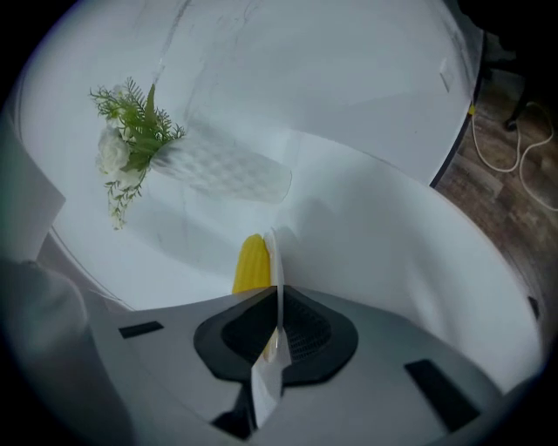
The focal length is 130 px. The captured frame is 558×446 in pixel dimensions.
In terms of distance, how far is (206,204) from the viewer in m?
0.338

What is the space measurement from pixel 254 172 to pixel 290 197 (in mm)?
60

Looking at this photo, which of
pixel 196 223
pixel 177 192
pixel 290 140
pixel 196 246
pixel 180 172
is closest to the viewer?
pixel 180 172

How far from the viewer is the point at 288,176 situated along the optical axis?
18.6 centimetres

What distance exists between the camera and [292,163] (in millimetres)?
199

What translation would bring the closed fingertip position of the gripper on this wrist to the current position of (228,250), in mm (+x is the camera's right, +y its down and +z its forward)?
(-195, 56, 373)

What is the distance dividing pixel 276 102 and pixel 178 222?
426mm

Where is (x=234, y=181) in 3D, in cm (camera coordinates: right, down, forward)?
(-6.0, -5.2, 16.0)

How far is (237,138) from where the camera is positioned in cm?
24.8

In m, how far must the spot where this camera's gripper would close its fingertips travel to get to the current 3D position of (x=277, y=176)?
0.138

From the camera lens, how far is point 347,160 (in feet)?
0.318

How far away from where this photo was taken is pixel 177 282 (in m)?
0.589

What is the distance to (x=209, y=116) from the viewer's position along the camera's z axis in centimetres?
20.6

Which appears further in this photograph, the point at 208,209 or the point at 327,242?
the point at 208,209

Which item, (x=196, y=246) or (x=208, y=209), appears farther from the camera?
(x=196, y=246)

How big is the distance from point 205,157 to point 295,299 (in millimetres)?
178

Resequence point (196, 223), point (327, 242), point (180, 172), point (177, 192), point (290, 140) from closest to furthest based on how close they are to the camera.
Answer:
point (327, 242), point (180, 172), point (290, 140), point (177, 192), point (196, 223)

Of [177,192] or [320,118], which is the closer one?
[320,118]

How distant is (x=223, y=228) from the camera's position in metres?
0.406

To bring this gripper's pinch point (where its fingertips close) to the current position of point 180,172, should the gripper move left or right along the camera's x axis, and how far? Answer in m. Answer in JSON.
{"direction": "left", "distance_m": 0.122}

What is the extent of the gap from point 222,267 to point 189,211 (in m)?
0.318

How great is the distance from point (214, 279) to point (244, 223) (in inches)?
16.76

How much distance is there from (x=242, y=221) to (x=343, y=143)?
35.4 cm

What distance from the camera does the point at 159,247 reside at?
0.409 meters

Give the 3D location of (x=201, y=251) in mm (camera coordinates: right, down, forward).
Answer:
(-308, 113, 458)

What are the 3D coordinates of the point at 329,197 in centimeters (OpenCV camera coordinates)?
(4.1, -2.2, 11.0)

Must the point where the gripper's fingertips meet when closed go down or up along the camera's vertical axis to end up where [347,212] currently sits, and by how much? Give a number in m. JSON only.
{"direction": "up", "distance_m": 0.060}
